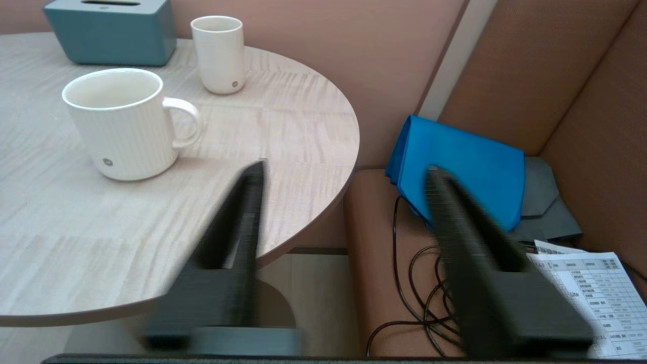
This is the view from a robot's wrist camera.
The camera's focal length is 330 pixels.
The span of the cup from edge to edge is 9.8 centimeters.
